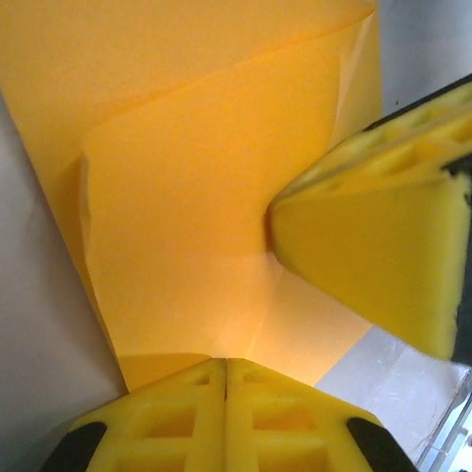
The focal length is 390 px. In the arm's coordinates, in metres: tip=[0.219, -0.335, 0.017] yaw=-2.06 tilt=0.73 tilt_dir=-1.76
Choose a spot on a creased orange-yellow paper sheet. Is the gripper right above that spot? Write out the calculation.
Creased orange-yellow paper sheet: pixel (185, 187)
Spot straight below the gripper: (219, 374)
Error right in the picture: about -0.008 m
Error up in the picture: about 0.048 m
Picture right, in the arm's axes = (cos(yaw), sin(yaw)) = (cos(-2.06), sin(-2.06)) = (-0.470, -0.883)
Picture up, in the arm's axes = (-sin(yaw), cos(yaw)) = (0.883, -0.470)
Move = error right * picture right + error up * picture up = -0.008 * (-0.470, -0.883) + 0.048 * (0.883, -0.470) = (0.046, -0.015) m
Goal = tip + move = (0.219, -0.335) + (0.046, -0.015) = (0.265, -0.350) m
Distance to move = sqrt(0.046^2 + (-0.015)^2) = 0.048 m
Lined up (within 0.02 m)? 0.048 >= 0.02, so no
